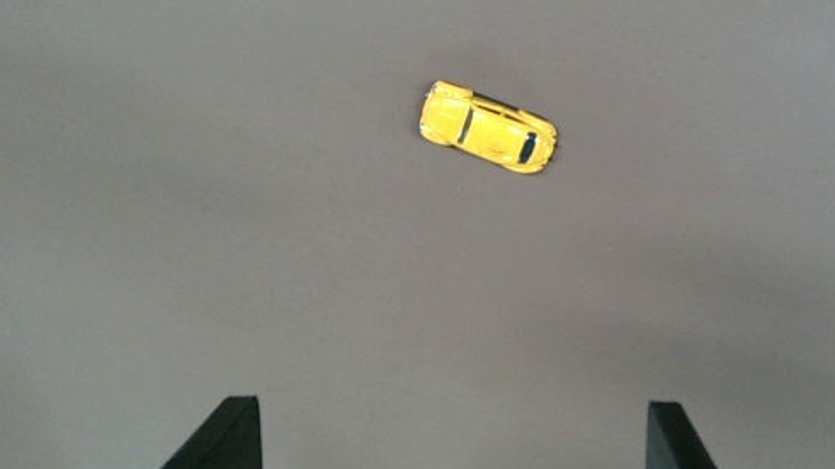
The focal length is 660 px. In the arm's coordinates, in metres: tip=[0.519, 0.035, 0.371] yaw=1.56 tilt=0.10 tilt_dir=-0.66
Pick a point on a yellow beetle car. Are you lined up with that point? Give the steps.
Yellow beetle car: pixel (504, 135)
Spot straight below the gripper: (511, 163)
Error right in the image ≈ -0.005 m
Error up in the image ≈ 0.023 m
Image right, in the arm's axes = (cos(yaw), sin(yaw)) = (cos(1.56), sin(1.56)) = (0.011, 1.000)
Image up, in the arm's axes = (-sin(yaw), cos(yaw)) = (-1.000, 0.011)
Move = error right × image right + error up × image up = -0.005 × (0.011, 1.000) + 0.023 × (-1.000, 0.011) = (-0.023, -0.005) m
Target = tip + move = (0.519, 0.035) + (-0.023, -0.005) = (0.496, 0.030) m
Length of the move = √((-0.023)² + (-0.005)²) = 0.024 m
Lined up (within 0.02 m)? 0.024 ≥ 0.02, so no
